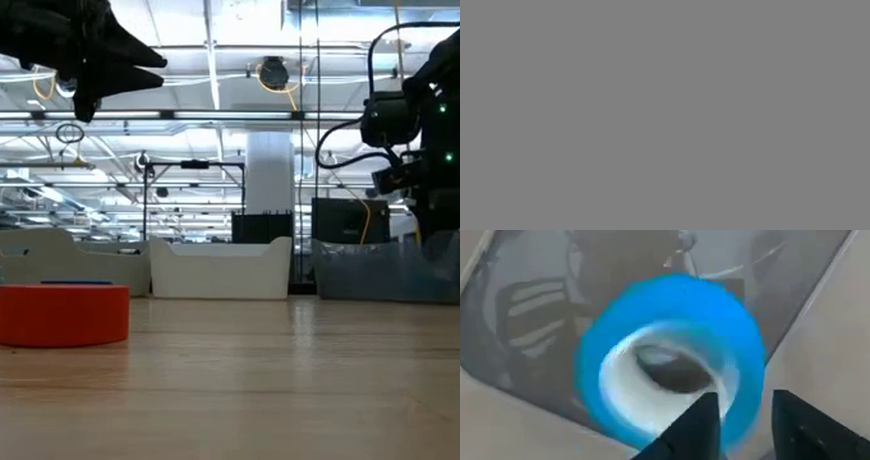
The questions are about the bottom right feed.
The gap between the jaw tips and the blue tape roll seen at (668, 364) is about 5.2 cm.
